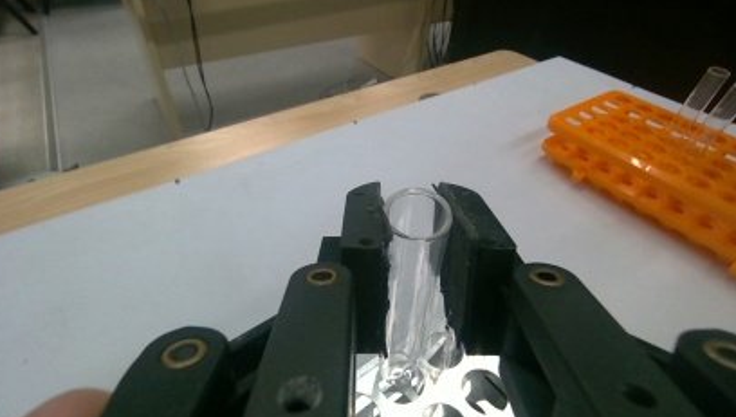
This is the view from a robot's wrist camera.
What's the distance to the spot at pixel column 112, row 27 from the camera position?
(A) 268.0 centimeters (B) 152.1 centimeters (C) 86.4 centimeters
A
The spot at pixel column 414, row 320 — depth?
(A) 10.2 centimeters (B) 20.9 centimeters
A
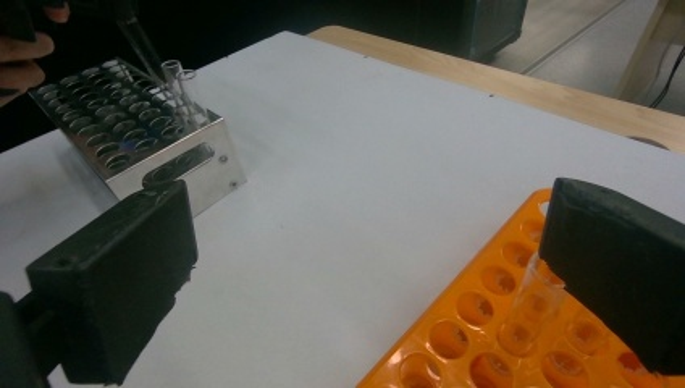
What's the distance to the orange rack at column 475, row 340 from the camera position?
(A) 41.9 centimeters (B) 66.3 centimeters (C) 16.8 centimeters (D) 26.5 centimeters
C
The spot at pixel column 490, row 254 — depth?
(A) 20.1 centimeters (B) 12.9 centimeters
A
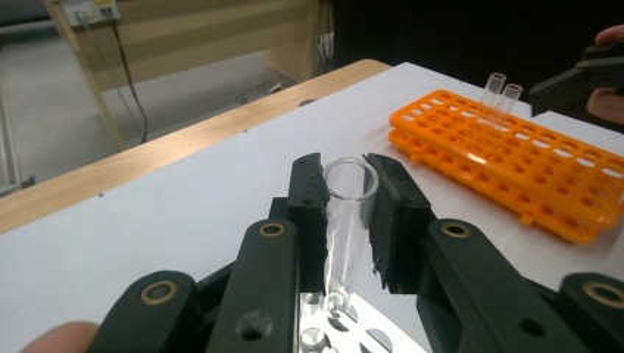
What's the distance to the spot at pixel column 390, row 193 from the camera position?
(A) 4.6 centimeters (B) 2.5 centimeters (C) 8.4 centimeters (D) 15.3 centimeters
C
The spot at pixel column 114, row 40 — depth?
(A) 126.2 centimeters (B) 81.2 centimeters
A
